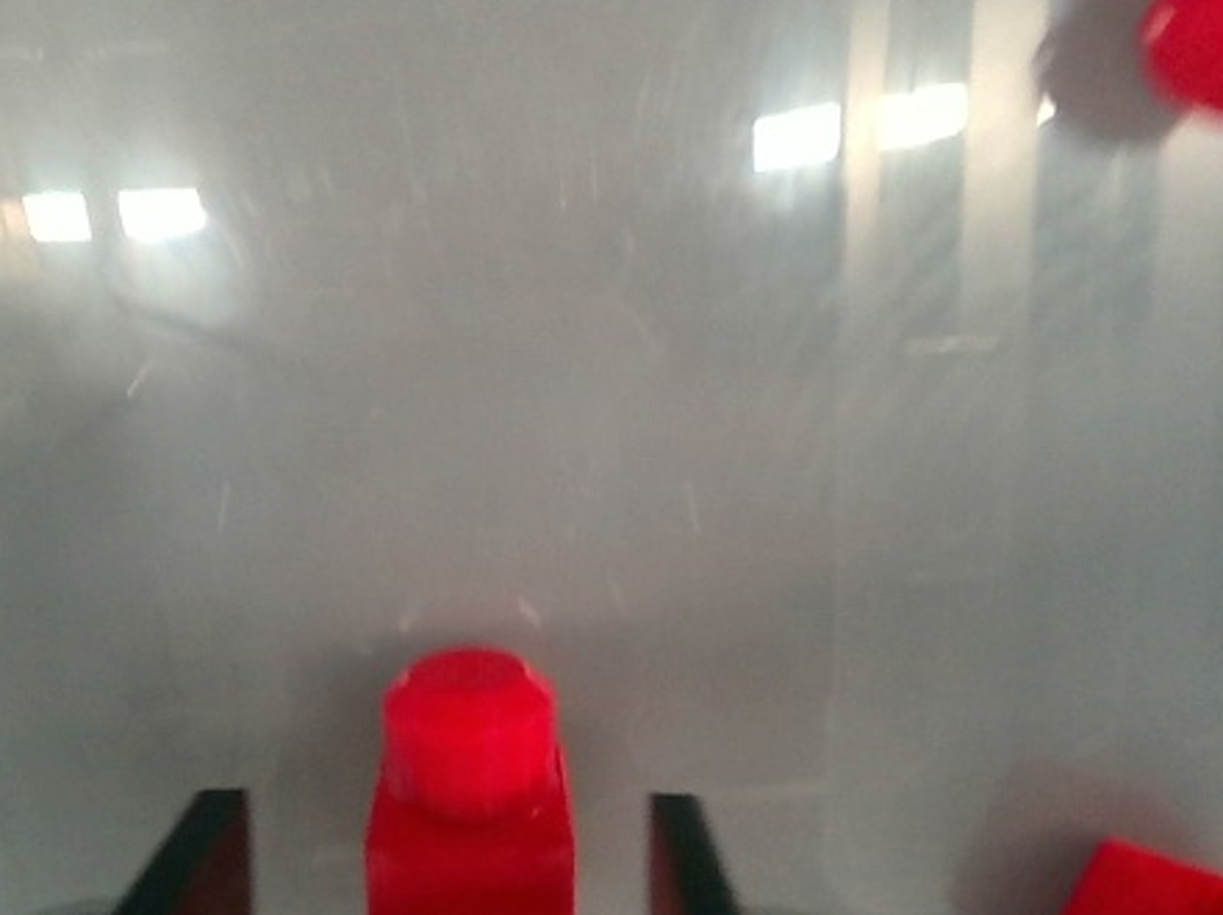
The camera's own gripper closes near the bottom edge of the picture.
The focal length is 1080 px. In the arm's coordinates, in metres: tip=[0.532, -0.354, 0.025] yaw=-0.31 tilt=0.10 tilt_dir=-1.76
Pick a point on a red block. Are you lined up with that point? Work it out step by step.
Red block: pixel (470, 852)
Where the gripper would land: (445, 886)
Gap right in the image ≈ 0.004 m
Gap up in the image ≈ 0.011 m
Image right, in the arm's axes = (cos(yaw), sin(yaw)) = (cos(-0.31), sin(-0.31)) = (0.952, -0.305)
Image up, in the arm's axes = (-sin(yaw), cos(yaw)) = (0.305, 0.952)
Move = gap right × image right + gap up × image up = 0.004 × (0.952, -0.305) + 0.011 × (0.305, 0.952) = (0.007, 0.009) m
New position = tip + move = (0.532, -0.354) + (0.007, 0.009) = (0.539, -0.345) m
Distance to move = √(0.007² + 0.009²) = 0.011 m
Lined up (within 0.02 m)? 0.011 < 0.02, so yes
